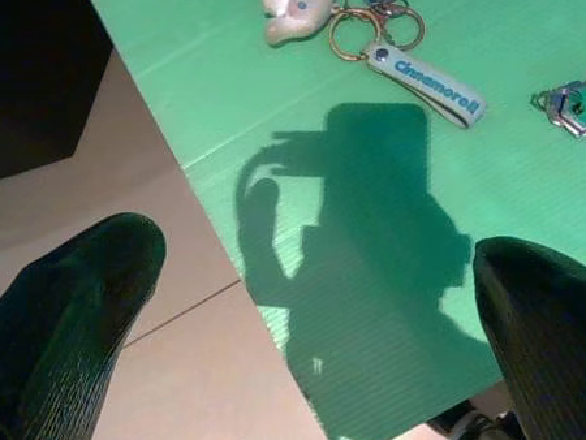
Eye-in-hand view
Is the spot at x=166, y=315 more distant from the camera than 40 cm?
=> Yes.
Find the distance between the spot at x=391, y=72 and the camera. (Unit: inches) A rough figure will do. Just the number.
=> 10
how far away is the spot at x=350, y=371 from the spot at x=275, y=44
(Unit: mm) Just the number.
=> 168
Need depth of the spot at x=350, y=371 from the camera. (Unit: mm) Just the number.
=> 246
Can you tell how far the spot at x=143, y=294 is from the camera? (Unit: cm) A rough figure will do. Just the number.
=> 9
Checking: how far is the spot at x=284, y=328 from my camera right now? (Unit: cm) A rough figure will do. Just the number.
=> 25
